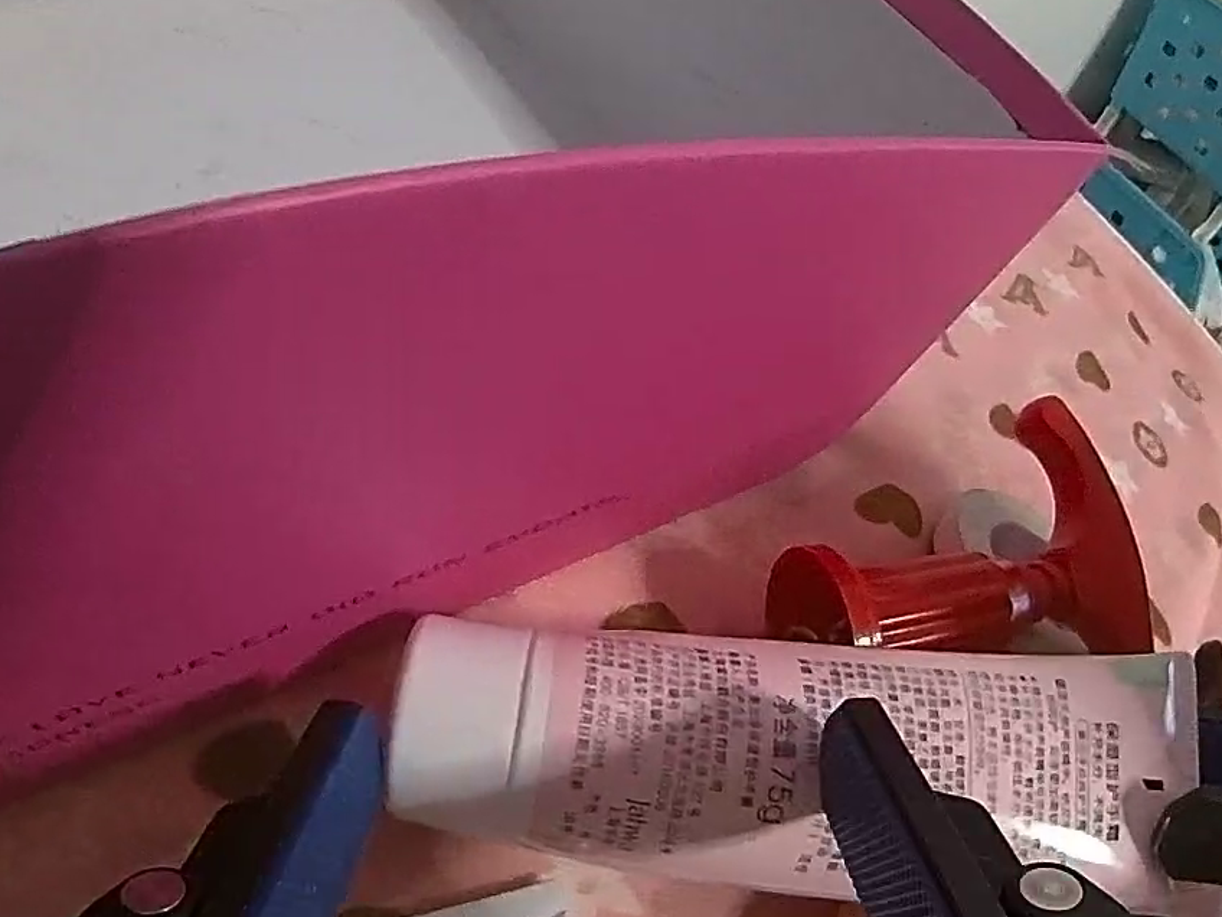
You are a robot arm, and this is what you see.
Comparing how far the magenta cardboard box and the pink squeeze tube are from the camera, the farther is the magenta cardboard box.
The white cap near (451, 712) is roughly 0.018 m across.
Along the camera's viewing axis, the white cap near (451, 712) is 0.119 m out.
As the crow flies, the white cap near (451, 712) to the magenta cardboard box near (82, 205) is 0.152 m.
